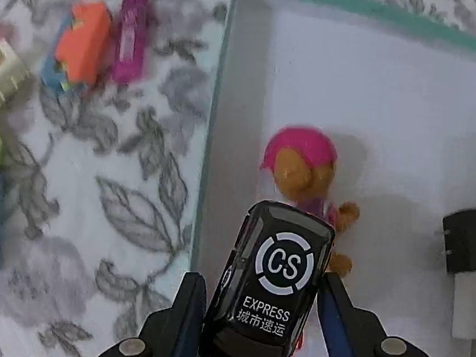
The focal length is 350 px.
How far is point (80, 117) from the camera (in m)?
0.197
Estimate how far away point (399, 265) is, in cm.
19.5
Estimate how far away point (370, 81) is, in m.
0.228
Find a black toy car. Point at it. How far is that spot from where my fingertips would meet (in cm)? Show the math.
Where the fingertips would meet: pixel (257, 284), depth: about 13.1 cm
Black toy car: pixel (264, 295), depth: about 9.7 cm
Forward = object depth - fingertip depth = 9.7 - 13.1 = -3.4 cm
Right of the fingertips: about 0.2 cm
Down from the fingertips: about -0.5 cm
Distance = sqrt(forward^2 + right^2 + down^2) = sqrt((-3.4)^2 + 0.2^2 + (-0.5)^2) = 3.4 cm
